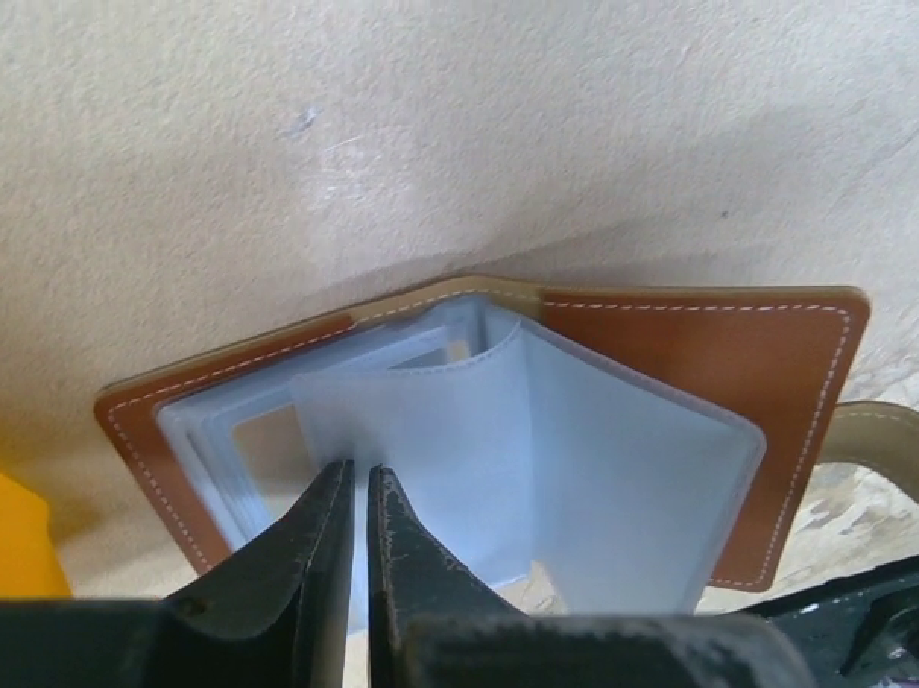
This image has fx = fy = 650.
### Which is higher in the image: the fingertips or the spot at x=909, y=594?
the fingertips

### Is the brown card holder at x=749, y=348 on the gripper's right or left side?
right

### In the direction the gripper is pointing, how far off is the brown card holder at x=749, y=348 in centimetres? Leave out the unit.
0.6

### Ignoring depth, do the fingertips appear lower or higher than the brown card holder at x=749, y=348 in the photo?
lower

